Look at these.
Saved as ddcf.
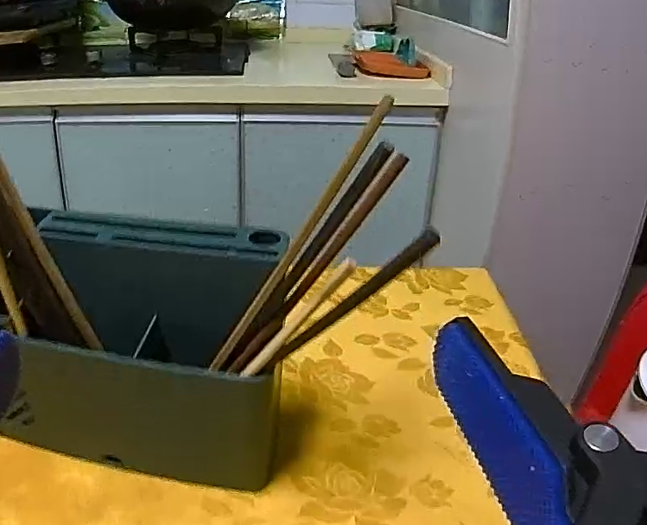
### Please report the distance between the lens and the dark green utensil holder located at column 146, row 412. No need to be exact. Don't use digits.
Two hundred ninety-seven millimetres.

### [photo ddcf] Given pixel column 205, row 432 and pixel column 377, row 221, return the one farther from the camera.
Pixel column 377, row 221.

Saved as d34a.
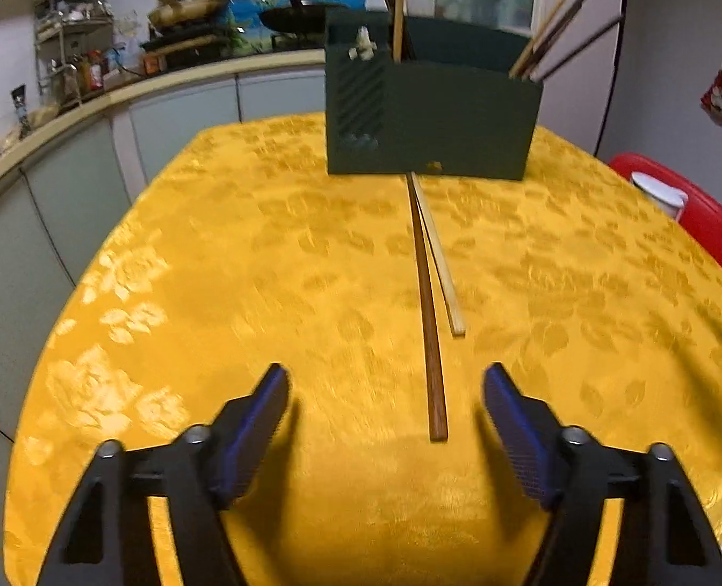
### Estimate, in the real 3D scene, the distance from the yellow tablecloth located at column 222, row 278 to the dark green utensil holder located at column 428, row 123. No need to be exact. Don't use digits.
Two hundred twenty-one millimetres.

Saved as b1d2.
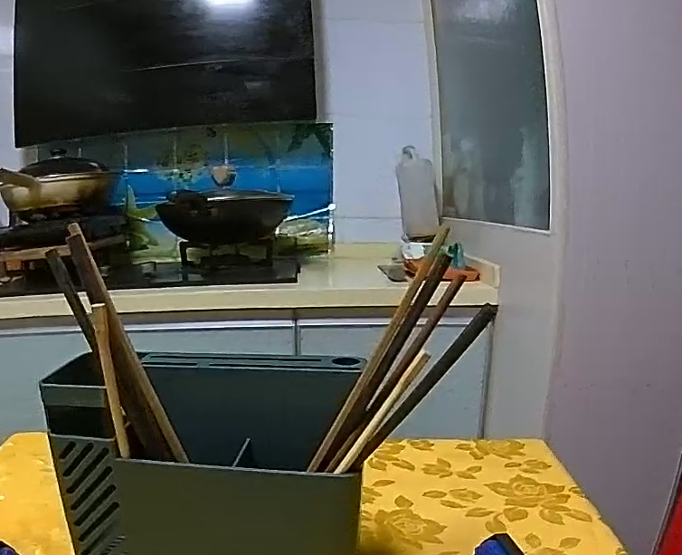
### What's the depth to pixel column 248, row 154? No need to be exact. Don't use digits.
One thousand five hundred forty-eight millimetres.

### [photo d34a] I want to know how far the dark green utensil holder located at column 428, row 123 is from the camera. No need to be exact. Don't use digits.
Two hundred seventy-one millimetres.

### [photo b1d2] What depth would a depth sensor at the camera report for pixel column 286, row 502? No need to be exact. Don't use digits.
Three hundred eleven millimetres.

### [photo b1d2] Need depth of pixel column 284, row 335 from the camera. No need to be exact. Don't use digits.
One thousand fifty millimetres.

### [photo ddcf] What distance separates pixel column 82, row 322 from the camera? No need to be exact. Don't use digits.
Three hundred nine millimetres.

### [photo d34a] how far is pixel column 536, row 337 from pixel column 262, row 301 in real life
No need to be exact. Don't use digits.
One hundred fifty-four millimetres.

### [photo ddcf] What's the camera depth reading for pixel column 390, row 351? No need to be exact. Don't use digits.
Four hundred seventy-seven millimetres.

